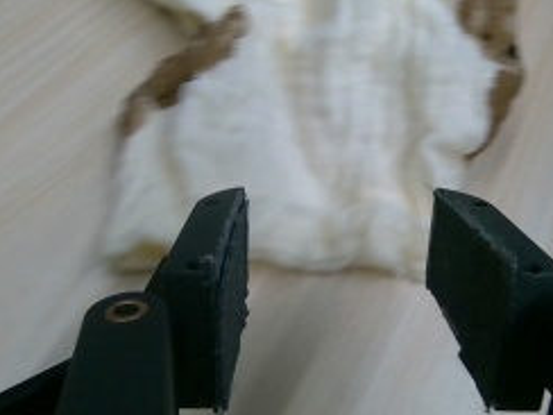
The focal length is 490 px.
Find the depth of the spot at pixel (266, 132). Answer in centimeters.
18.1 centimeters, roughly.
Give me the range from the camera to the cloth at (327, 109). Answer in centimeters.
It's about 18.9 centimeters away.
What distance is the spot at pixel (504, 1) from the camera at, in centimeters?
Around 22.0 centimeters.
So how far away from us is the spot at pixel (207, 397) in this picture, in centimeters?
Around 7.7 centimeters.
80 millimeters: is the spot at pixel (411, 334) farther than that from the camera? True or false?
True
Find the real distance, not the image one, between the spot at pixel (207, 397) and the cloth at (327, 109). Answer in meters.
0.134 meters
